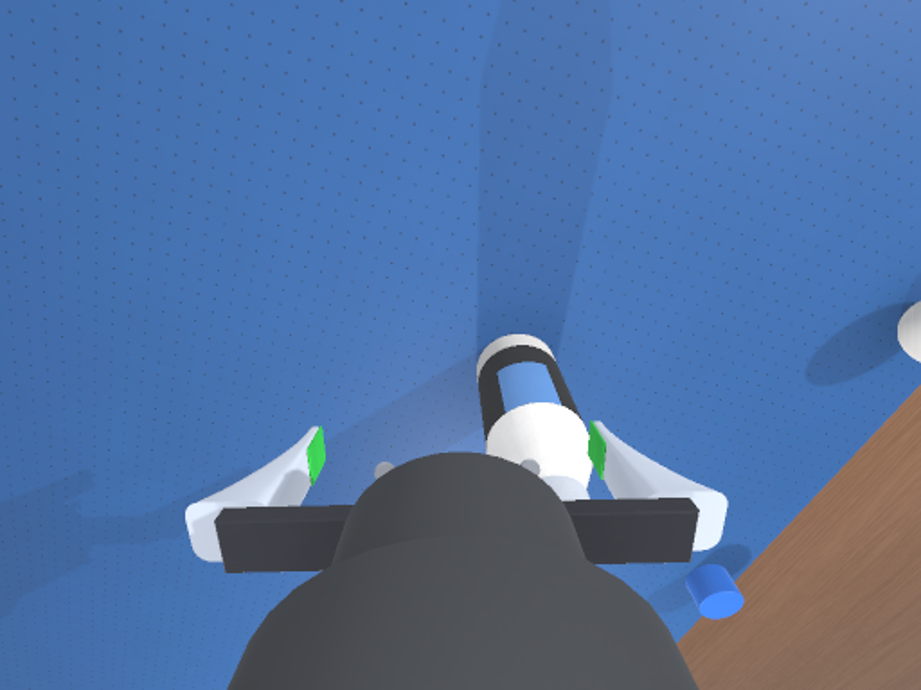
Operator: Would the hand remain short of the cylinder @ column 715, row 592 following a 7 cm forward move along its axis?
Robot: yes
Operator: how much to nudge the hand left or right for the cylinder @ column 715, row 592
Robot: 20.6 cm to the right, roughly.
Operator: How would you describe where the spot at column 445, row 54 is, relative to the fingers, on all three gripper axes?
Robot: Move the gripper 0.4 cm to the left, 14.5 cm up and 10.2 cm forward.
